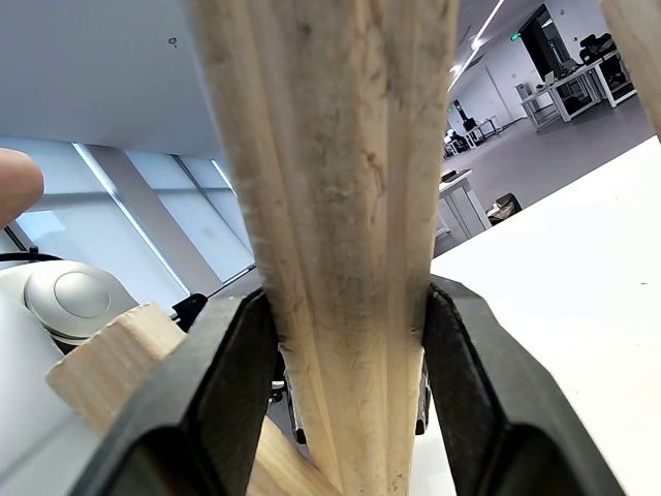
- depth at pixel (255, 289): 8.3 cm
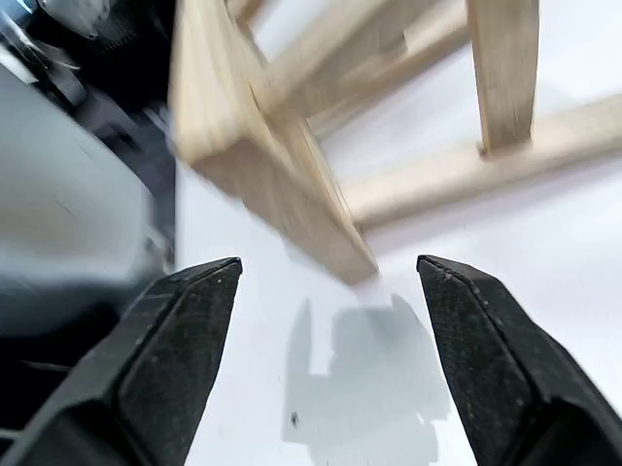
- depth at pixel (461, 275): 7.5 cm
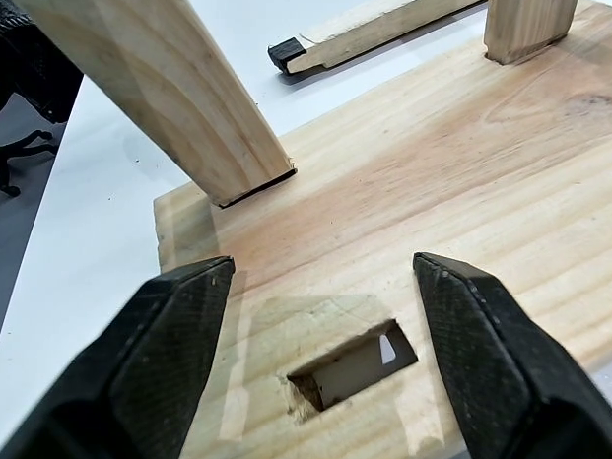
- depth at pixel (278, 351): 9.2 cm
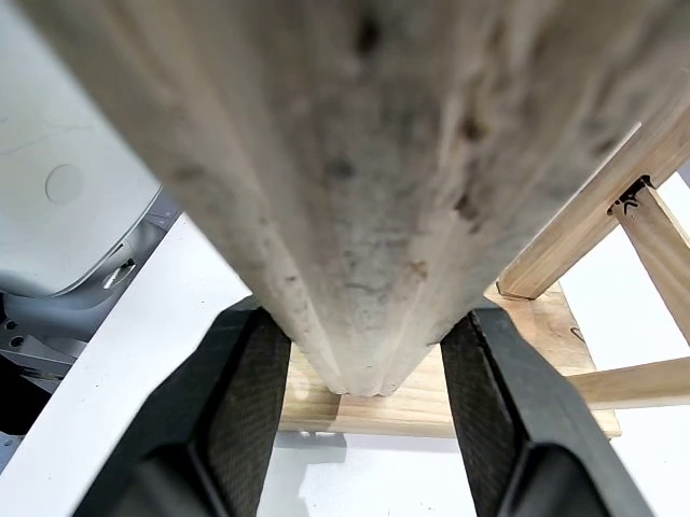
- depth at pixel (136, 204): 22.7 cm
